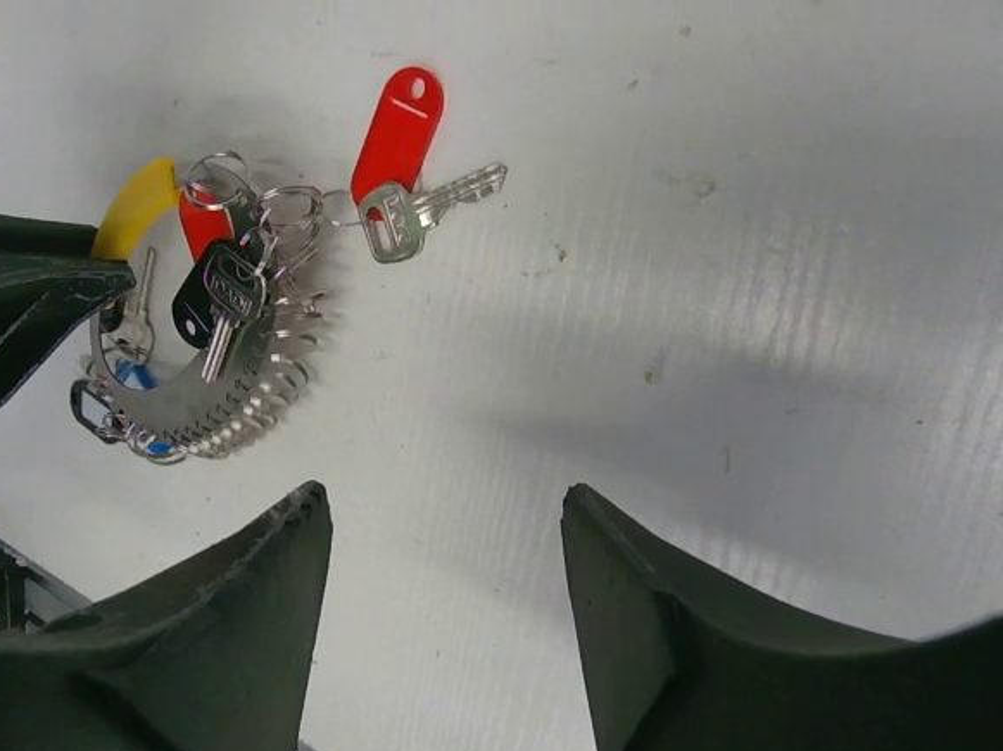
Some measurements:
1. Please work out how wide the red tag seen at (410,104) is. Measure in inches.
I'd estimate 0.8 in.
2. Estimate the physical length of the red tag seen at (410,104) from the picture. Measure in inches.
1.4 in.
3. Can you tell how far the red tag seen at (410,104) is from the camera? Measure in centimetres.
Estimated at 20.7 cm.
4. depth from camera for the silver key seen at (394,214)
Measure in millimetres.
About 213 mm.
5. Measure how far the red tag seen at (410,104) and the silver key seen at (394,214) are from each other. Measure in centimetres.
My estimate is 3.3 cm.
